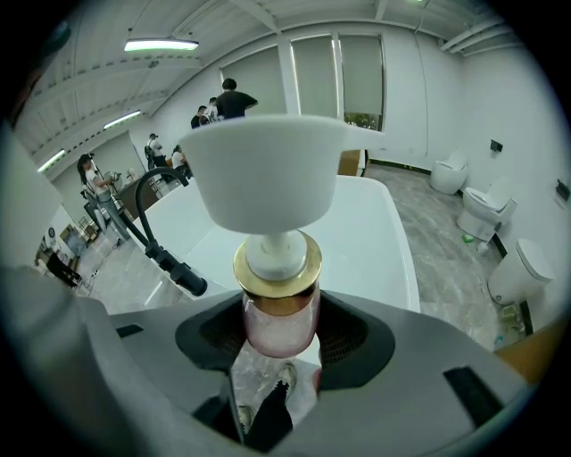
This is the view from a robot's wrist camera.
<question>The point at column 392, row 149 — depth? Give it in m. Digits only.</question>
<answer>1.87</answer>
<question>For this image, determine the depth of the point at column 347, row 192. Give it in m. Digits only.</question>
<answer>0.56</answer>
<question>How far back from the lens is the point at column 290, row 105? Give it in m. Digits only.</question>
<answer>2.02</answer>
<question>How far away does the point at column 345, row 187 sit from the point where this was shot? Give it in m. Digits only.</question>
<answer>0.57</answer>
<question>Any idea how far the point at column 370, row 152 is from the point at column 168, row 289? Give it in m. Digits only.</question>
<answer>3.44</answer>
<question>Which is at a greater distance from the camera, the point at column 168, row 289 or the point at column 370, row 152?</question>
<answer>point at column 370, row 152</answer>
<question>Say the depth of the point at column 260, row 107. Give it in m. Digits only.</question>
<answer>2.25</answer>
